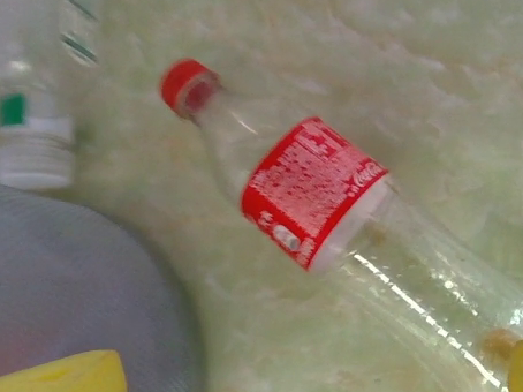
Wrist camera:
Width of the red label located at (310, 179) please. Answer: 5.7 centimeters
Which is at less depth: the red label located at (310, 179) or the bottle located at (36, 31)? Answer: the red label
distance from the bottle located at (36, 31) to the red label located at (310, 179)? Answer: 18.9 centimeters
